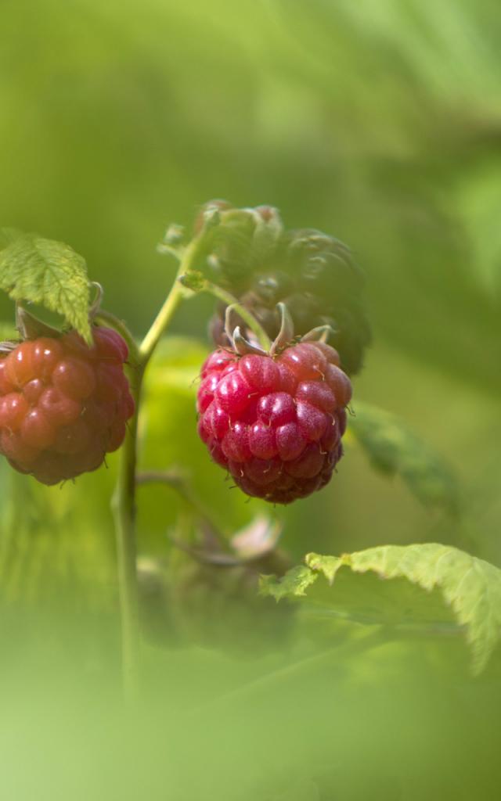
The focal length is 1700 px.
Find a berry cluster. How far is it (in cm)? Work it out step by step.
Pixel: (288, 278)
Endpoints: (198, 218), (369, 335)
Span in the image = √((369 - 198)² + (335 - 218)²) = 207 px
True span ≈ 2.4 cm
Depth = focal length × true span / span in the image = 1700 × 2.4 / 207 = 19.7 cm
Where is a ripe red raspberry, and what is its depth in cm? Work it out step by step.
Pixel: (275, 418)
Endpoints: (260, 355), (293, 499)
Span in the image = √((293 - 260)² + (499 - 355)²) = 148 px
True span ≈ 1.6 cm
Depth = focal length × true span / span in the image = 1700 × 1.6 / 148 = 18.4 cm
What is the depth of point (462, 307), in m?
0.28
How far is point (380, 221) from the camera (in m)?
0.30
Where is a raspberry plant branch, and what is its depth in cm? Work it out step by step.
Pixel: (127, 469)
Endpoints: (124, 694), (201, 232)
Span in the image = √((201 - 124)² + (694 - 232)²) = 468 px
True span ≈ 5.0 cm
Depth = focal length × true span / span in the image = 1700 × 5.0 / 468 = 18.2 cm
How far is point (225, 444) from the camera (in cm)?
18.2
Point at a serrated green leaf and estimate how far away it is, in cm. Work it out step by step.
Pixel: (404, 457)
Endpoints: (356, 412), (458, 504)
Span in the image = √((458 - 356)² + (504 - 412)²) = 137 px
True span ≈ 2.0 cm
Depth = focal length × true span / span in the image = 1700 × 2.0 / 137 = 24.8 cm
